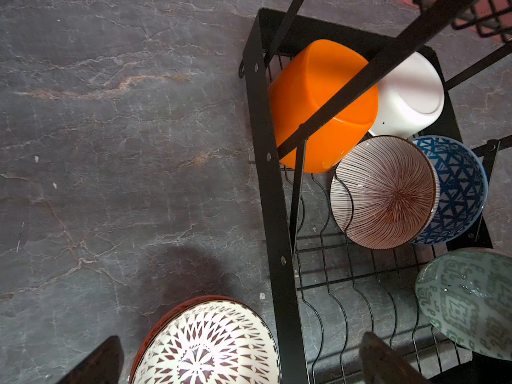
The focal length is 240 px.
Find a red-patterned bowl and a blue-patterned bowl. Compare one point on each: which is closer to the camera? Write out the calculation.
Red-patterned bowl: at (204, 365), depth ≈ 21.4 cm
Blue-patterned bowl: at (459, 184), depth ≈ 25.3 cm
Compare the depths: 21.4 < 25.3
Closer: red-patterned bowl
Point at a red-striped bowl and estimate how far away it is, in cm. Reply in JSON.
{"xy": [386, 191], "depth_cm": 28.7}
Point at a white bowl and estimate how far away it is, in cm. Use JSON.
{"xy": [411, 96], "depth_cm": 29.1}
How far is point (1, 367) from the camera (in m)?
0.190
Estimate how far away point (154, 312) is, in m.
0.231
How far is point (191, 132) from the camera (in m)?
0.278
